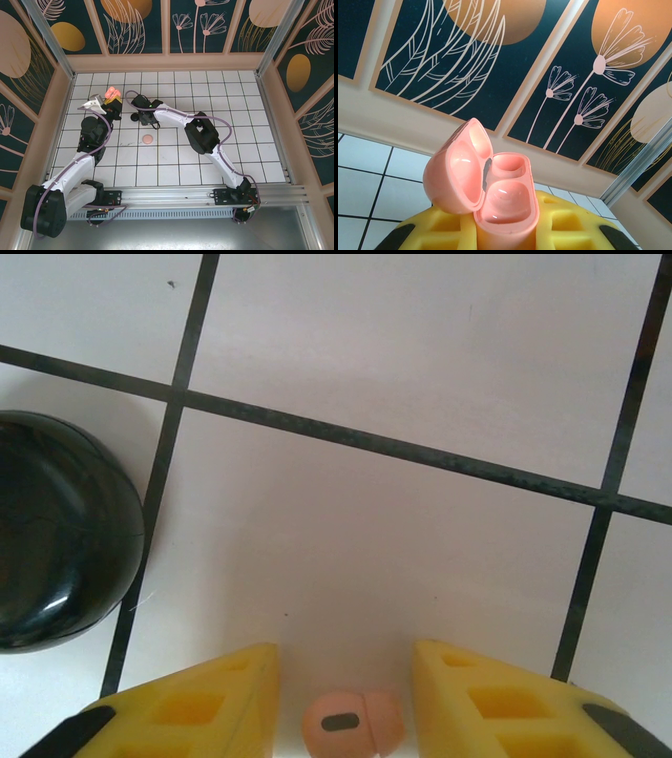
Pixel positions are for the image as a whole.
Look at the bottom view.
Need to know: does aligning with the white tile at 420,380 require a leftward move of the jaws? nope
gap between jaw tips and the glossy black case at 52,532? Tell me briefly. Approximately 2.6 inches.
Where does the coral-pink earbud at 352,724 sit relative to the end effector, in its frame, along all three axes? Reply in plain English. 0.1 inches right, 0.1 inches down and 0.5 inches back from the fingertips.
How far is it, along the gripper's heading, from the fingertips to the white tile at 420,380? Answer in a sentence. That'd be 1.1 inches.
